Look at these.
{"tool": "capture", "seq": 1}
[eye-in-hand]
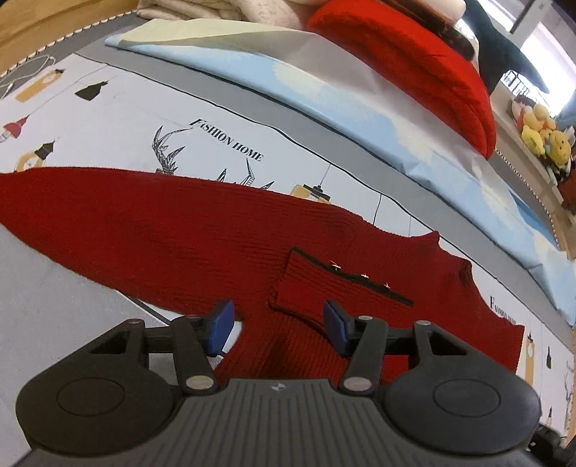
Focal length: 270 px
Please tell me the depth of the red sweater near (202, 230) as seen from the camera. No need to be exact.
Judging by eye, the red sweater near (202, 230) is 27 centimeters from the camera.

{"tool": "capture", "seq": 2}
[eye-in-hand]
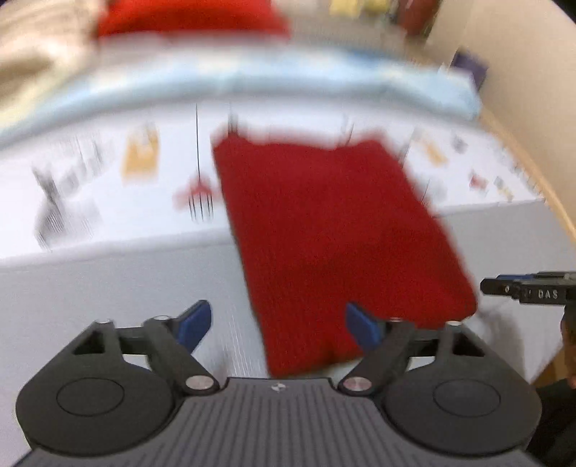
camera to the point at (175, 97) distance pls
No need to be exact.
The depth of the point at (175, 97) is 52 centimeters.

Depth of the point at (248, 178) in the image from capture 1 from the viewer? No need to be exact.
From the lens, the point at (248, 178) in the image from capture 1 is about 34 centimeters away.

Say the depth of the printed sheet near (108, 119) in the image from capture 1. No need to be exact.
The camera is separated from the printed sheet near (108, 119) in the image from capture 1 by 32 centimeters.

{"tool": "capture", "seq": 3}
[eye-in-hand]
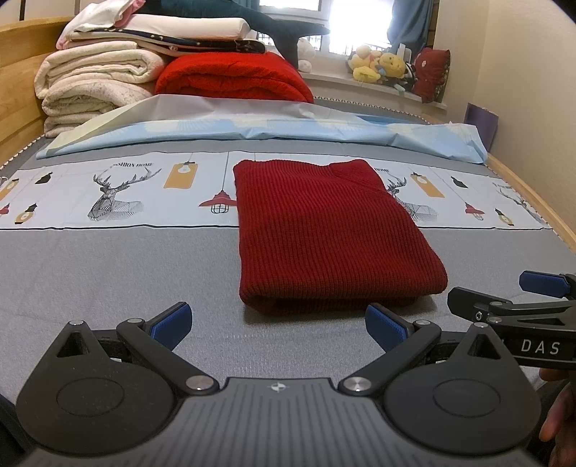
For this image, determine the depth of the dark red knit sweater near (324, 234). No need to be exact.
The camera sees the dark red knit sweater near (324, 234) at a depth of 31 centimeters.

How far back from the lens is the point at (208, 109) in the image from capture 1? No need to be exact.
The point at (208, 109) in the image from capture 1 lies at roughly 39 centimeters from the camera.

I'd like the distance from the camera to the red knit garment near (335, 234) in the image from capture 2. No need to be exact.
Looking through the camera, the red knit garment near (335, 234) in the image from capture 2 is about 25 centimeters away.

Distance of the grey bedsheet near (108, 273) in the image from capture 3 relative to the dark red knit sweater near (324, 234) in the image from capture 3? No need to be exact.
As the crow flies, the dark red knit sweater near (324, 234) in the image from capture 3 to the grey bedsheet near (108, 273) in the image from capture 3 is 30 centimeters.

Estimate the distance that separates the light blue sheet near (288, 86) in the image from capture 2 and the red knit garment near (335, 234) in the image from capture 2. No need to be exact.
As the crow flies, the light blue sheet near (288, 86) in the image from capture 2 to the red knit garment near (335, 234) in the image from capture 2 is 51 centimeters.

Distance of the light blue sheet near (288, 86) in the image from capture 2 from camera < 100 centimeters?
Yes

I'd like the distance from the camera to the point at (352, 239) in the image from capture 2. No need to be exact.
The distance between the lens and the point at (352, 239) in the image from capture 2 is 25 centimeters.

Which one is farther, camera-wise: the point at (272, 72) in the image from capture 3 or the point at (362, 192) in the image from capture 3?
Of the pair the point at (272, 72) in the image from capture 3 and the point at (362, 192) in the image from capture 3, the one farther out is the point at (272, 72) in the image from capture 3.

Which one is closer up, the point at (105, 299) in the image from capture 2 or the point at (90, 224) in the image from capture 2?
In the comparison between the point at (105, 299) in the image from capture 2 and the point at (90, 224) in the image from capture 2, the closer to the camera is the point at (105, 299) in the image from capture 2.

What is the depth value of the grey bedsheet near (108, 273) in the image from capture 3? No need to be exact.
The distance from the camera to the grey bedsheet near (108, 273) in the image from capture 3 is 33 centimeters.

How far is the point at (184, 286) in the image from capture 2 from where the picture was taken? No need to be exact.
The z-distance from the camera to the point at (184, 286) in the image from capture 2 is 29 centimeters.

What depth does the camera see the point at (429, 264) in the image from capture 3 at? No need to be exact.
From where the picture was taken, the point at (429, 264) in the image from capture 3 is about 30 centimeters away.

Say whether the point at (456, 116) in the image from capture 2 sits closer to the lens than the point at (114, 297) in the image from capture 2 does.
No

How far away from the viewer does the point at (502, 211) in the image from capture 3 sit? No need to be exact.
Measured from the camera, the point at (502, 211) in the image from capture 3 is 59 centimeters away.

